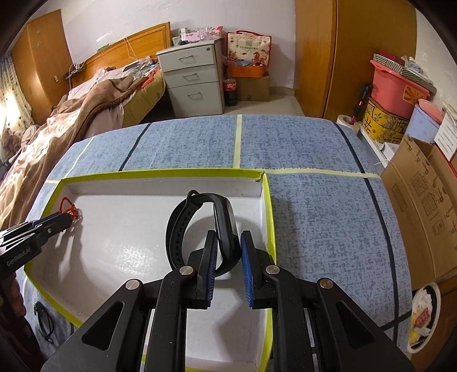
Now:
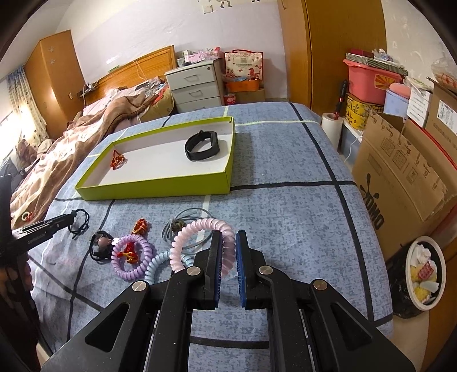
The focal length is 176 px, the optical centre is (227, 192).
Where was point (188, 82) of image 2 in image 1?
[183, 64]
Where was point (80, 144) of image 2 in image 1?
[54, 142]
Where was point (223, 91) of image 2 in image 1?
[223, 76]
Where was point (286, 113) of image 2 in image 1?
[338, 150]
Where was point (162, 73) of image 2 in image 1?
[154, 53]
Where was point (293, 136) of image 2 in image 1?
[359, 217]
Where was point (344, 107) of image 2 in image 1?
[362, 111]
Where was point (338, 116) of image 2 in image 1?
[355, 121]
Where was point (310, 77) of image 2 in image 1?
[330, 73]
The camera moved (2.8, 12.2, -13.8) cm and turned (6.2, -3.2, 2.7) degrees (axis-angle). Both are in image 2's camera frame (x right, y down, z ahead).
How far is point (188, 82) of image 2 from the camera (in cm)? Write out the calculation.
Match in image 1: (183, 64)
Lens distortion: too large to triangulate
Estimated depth ≈ 113.4 cm
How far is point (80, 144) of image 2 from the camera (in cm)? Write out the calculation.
Match in image 1: (54, 142)
Lens distortion: too large to triangulate
Estimated depth ≈ 64.3 cm
